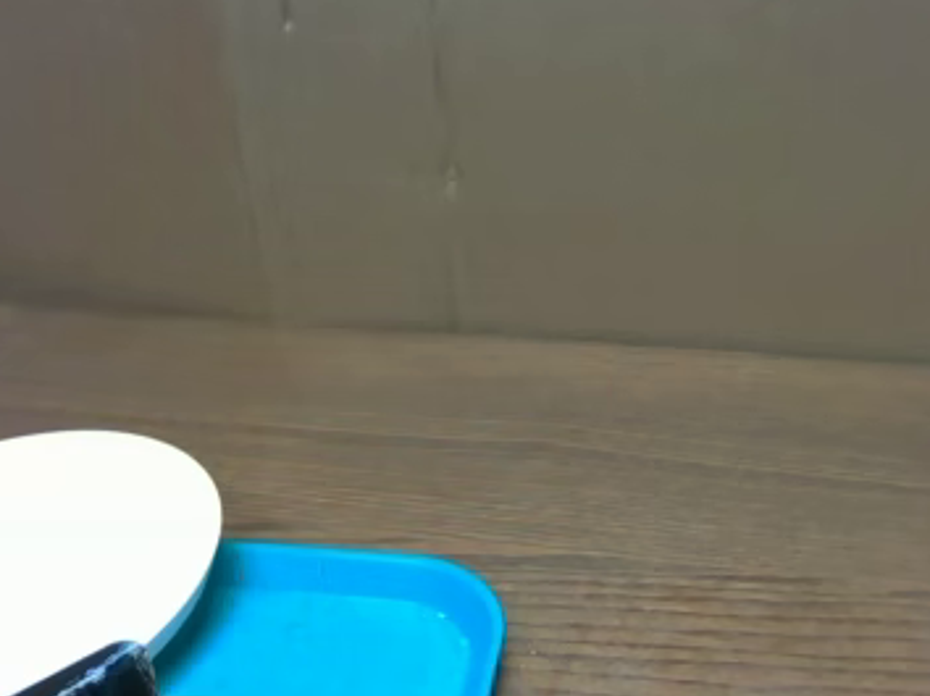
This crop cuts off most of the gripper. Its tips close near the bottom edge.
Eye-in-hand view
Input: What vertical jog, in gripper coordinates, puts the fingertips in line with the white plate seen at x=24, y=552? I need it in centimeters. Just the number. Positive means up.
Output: -15.8
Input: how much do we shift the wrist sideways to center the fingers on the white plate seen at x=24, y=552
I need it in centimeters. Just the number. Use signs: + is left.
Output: +24.3
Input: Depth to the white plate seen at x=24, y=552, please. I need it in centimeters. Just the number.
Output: 38.0
